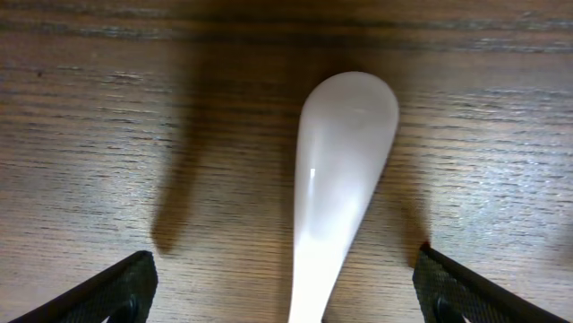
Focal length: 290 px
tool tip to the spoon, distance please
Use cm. 5.6
